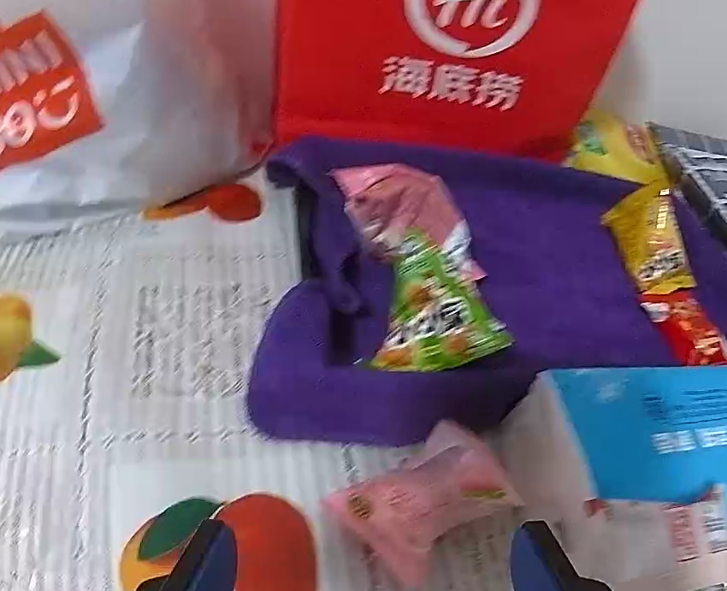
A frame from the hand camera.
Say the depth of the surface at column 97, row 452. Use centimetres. Roughly 21.0 centimetres.
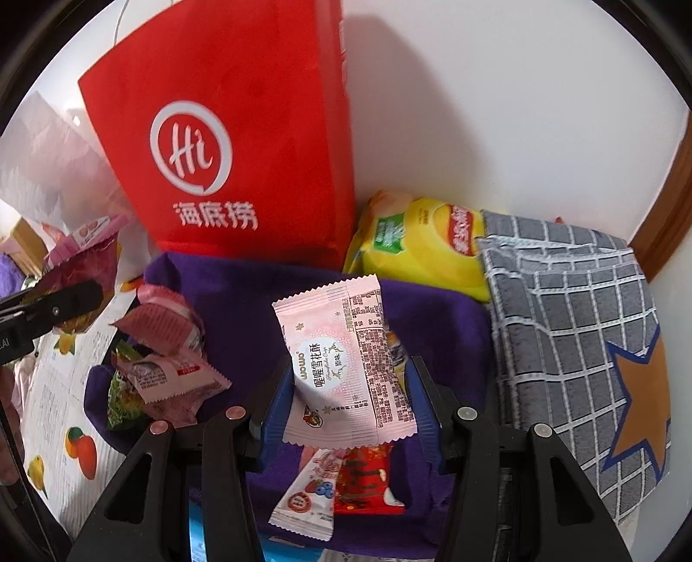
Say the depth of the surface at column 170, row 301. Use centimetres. Roughly 19.4 centimetres.
